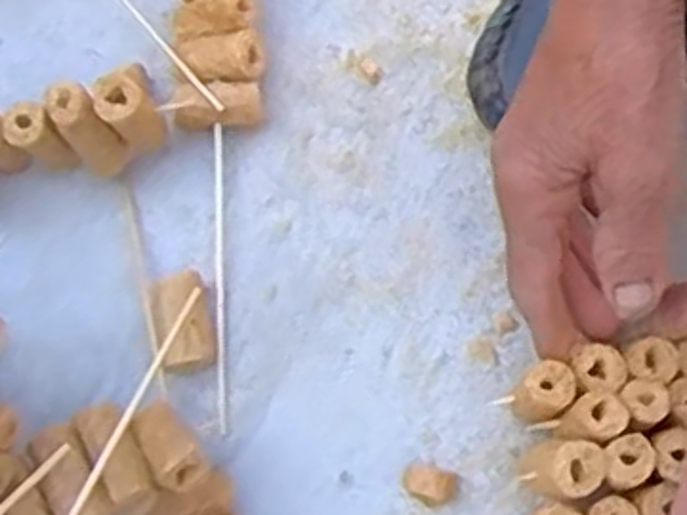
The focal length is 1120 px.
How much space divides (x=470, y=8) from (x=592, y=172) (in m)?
0.161

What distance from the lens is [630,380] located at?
40.7 cm

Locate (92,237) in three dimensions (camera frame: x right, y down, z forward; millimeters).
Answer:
(-104, -8, 473)

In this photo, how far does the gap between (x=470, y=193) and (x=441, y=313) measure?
0.178 ft

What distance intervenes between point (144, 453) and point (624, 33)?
214 mm

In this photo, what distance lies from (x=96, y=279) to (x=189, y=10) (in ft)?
0.395

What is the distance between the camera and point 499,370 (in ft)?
1.489

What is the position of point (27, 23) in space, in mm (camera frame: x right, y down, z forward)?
(-138, -103, 504)

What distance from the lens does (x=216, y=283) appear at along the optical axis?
46.7 cm

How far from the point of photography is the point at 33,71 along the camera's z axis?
1.646 ft

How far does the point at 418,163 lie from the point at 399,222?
0.028 m

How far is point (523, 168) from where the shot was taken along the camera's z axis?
37.5cm

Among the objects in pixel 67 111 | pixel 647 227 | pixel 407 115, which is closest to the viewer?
pixel 647 227

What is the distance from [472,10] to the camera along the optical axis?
1.641 feet

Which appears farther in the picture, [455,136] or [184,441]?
[455,136]

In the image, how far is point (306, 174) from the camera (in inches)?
18.94

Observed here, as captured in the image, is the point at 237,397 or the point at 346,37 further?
the point at 346,37

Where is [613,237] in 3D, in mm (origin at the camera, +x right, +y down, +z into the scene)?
(91, -7, 375)

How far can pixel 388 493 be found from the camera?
1.444 feet

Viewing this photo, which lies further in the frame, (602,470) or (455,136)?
(455,136)

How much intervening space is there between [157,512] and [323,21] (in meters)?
0.228

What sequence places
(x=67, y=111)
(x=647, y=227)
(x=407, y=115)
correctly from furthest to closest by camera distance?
(x=407, y=115) > (x=67, y=111) > (x=647, y=227)

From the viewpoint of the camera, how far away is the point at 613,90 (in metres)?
0.352
